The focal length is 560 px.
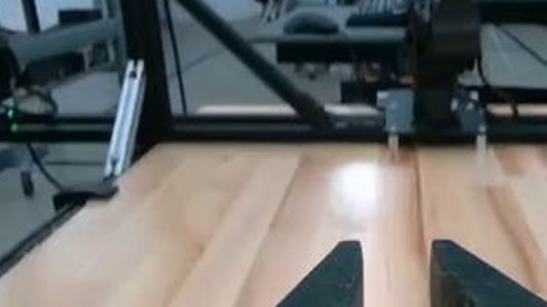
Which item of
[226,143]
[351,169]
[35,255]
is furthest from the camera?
[226,143]

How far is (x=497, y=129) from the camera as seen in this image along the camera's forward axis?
645 millimetres

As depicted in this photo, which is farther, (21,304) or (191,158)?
(191,158)

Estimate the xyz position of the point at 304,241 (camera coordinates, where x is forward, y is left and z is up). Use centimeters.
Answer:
(46.6, -2.7, -7.3)

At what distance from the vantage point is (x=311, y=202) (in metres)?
0.54

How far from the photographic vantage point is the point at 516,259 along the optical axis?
414 millimetres

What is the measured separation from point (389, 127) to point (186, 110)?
279 millimetres

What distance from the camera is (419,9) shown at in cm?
64.5

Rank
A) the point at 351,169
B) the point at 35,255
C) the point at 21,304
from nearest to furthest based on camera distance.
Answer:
the point at 21,304 < the point at 35,255 < the point at 351,169

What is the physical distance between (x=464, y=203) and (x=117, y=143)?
0.38 metres

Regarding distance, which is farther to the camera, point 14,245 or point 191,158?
point 191,158

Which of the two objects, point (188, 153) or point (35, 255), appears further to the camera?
point (188, 153)

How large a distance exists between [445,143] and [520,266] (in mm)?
272

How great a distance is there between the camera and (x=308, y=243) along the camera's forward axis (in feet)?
1.52

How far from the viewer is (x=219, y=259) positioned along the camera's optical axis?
1.484 feet

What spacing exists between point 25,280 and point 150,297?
0.11 m

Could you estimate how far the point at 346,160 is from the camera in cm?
63.3

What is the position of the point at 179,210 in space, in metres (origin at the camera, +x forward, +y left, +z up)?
(0.542, 0.085, -0.053)

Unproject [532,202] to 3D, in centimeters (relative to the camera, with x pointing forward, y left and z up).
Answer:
(49.9, -24.1, -4.5)

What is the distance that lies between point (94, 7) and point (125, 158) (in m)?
3.09

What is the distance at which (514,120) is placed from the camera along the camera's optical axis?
666 mm

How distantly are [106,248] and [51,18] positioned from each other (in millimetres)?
3278

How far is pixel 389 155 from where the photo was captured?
2.086 feet
